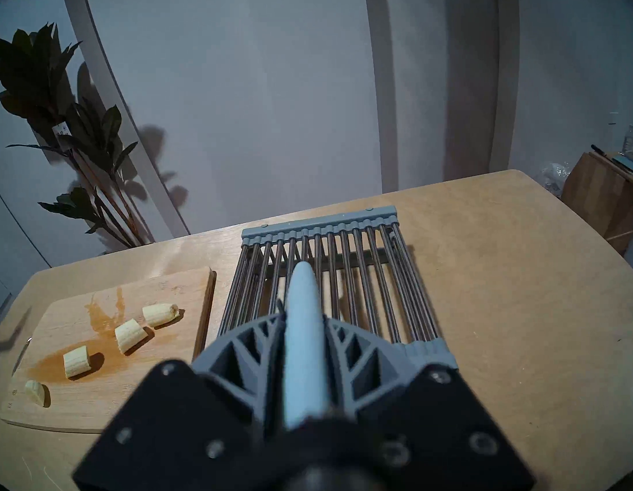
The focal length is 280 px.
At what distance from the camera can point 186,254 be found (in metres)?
0.53

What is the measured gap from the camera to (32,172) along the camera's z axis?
1.45m

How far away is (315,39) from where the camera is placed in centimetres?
113.4

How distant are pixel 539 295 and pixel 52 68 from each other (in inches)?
72.05

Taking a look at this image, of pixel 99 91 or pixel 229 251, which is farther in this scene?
pixel 99 91

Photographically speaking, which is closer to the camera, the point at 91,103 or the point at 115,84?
the point at 91,103

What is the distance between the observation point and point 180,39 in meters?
1.21

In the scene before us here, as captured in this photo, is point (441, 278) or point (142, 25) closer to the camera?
point (441, 278)

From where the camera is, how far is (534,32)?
112.3 centimetres

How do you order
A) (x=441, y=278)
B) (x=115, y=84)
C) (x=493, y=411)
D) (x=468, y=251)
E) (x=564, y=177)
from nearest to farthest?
1. (x=493, y=411)
2. (x=441, y=278)
3. (x=468, y=251)
4. (x=115, y=84)
5. (x=564, y=177)

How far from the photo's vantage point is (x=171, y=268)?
504 mm

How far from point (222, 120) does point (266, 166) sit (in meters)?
0.36

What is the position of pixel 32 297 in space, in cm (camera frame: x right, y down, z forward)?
(-64.8, 12.3, 51.7)

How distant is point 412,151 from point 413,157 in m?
0.04

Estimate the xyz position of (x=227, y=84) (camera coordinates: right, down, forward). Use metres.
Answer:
(-0.455, -0.834, 1.366)

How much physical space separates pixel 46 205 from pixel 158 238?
639mm

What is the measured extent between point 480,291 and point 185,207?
1803mm

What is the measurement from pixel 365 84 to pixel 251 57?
22.98 inches

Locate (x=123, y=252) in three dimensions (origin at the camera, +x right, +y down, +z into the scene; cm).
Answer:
(-42.9, 1.6, 58.3)

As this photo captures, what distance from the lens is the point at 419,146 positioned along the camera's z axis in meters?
1.68

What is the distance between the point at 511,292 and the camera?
344mm

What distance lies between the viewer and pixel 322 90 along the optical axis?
1.27 metres

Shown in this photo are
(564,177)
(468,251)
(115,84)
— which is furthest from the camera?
(564,177)
